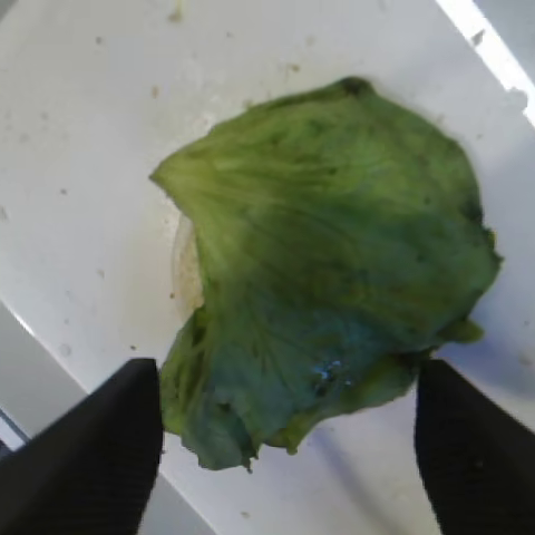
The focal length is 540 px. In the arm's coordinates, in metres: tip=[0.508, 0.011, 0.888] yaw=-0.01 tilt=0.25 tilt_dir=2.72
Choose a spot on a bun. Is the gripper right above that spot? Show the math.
Bun: pixel (187, 268)
Spot straight below the gripper: (330, 303)
Error right in the image ≈ -0.047 m
Error up in the image ≈ 0.010 m
Image right, in the arm's axes = (cos(yaw), sin(yaw)) = (cos(-0.01), sin(-0.01)) = (1.000, -0.010)
Image up, in the arm's axes = (-sin(yaw), cos(yaw)) = (0.010, 1.000)
Move = error right * image right + error up * image up = -0.047 * (1.000, -0.010) + 0.010 * (0.010, 1.000) = (-0.047, 0.010) m
Target = tip + move = (0.508, 0.011) + (-0.047, 0.010) = (0.461, 0.021) m
Length of the move = sqrt((-0.047)^2 + 0.010^2) = 0.048 m
Lined up (within 0.02 m)? 0.048 >= 0.02, so no
